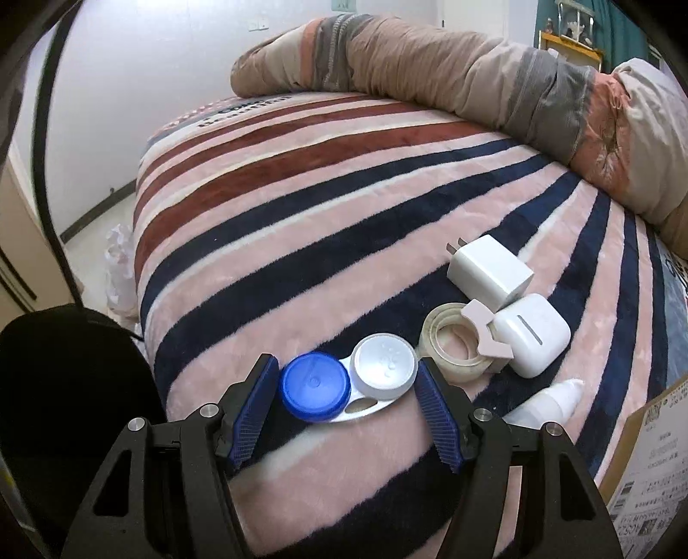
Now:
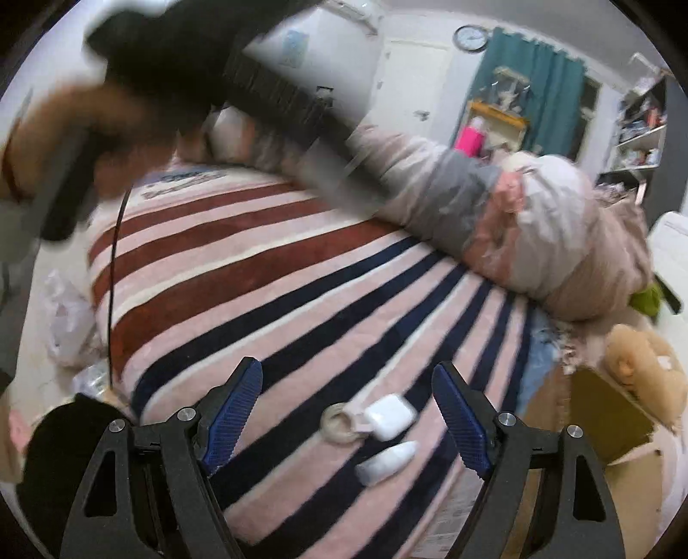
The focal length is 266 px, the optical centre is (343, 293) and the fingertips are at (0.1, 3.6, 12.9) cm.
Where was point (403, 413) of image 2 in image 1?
[558, 326]
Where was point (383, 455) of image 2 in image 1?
[536, 403]
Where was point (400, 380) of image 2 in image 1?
[542, 276]
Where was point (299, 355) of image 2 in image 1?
[386, 231]
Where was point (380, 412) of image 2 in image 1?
[524, 320]
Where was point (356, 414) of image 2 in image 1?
[485, 323]
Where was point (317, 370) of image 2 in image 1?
[416, 251]
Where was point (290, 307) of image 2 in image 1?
[373, 180]
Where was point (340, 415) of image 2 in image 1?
[453, 326]
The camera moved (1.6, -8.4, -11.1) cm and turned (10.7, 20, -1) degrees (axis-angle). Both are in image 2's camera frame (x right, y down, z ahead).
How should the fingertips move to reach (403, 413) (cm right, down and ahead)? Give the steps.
Match in image 1: (558, 326)
Lens distortion: too large to triangulate
Estimated depth ≈ 25.9 cm
Right of the camera ≈ 6.5 cm
Down from the camera ≈ 12.9 cm
From the fingertips = (right, down, depth) - fingertips = (6.5, 12.9, 25.9) - (0.1, 3.6, 12.9) = (6.4, 9.3, 13.0) cm
Between the fingers? no
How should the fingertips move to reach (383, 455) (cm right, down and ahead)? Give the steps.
Match in image 1: (536, 403)
Lens distortion: too large to triangulate
Estimated depth ≈ 21.5 cm
Right of the camera ≈ 3.8 cm
Down from the camera ≈ 15.2 cm
From the fingertips = (right, down, depth) - fingertips = (3.8, 15.2, 21.5) - (0.1, 3.6, 12.9) = (3.7, 11.6, 8.6) cm
Between the fingers? no
